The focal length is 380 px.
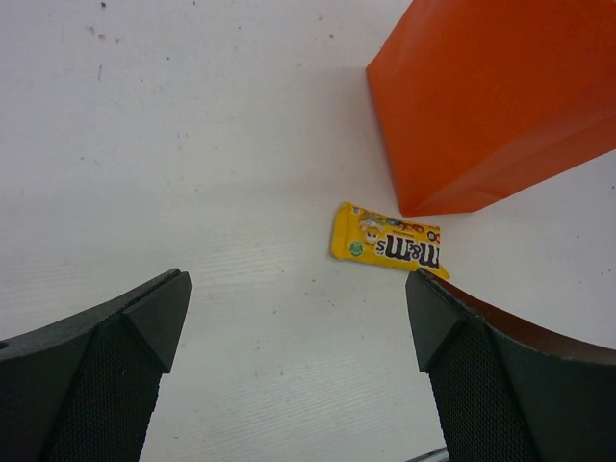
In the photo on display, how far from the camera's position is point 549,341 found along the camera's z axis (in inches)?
2.97

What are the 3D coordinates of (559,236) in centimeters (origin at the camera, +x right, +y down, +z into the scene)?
(34.5, 0.3, 52.2)

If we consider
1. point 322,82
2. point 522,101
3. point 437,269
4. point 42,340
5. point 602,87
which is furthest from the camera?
point 322,82

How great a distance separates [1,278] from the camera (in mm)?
292

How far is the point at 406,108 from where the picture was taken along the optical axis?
1.231 feet

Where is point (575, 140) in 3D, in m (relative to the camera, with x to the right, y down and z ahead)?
(0.215, -0.077, 0.305)

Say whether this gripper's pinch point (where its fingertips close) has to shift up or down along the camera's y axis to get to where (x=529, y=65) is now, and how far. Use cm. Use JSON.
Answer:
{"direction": "up", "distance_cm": 13.7}

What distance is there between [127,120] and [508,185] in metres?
0.390

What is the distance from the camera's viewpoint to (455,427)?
102 mm

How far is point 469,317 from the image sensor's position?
0.092 meters

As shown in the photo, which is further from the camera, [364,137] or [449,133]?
[364,137]

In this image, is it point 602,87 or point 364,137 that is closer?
point 602,87

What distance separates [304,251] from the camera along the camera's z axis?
1.260ft

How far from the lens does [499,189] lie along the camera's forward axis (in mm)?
403

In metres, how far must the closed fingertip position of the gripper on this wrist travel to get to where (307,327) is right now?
0.227

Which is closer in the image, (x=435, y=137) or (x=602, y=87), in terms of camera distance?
(x=602, y=87)

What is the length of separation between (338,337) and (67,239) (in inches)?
10.20

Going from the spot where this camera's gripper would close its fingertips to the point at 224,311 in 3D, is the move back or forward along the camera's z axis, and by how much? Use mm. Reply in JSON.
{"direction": "forward", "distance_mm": 194}

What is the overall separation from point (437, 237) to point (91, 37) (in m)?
0.412

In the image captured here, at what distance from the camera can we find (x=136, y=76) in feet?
1.215

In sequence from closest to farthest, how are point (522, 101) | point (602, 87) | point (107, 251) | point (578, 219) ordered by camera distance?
1. point (602, 87)
2. point (522, 101)
3. point (107, 251)
4. point (578, 219)

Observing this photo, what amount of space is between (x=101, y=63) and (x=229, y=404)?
0.345m

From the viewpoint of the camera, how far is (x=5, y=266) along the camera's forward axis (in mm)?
295

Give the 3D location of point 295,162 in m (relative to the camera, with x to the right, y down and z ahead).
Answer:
(-0.020, -0.078, 0.407)

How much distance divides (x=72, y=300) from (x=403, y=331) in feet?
1.025

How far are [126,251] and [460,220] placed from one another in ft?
1.232

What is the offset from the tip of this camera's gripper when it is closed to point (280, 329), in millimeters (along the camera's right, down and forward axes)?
(-24, 66, 207)
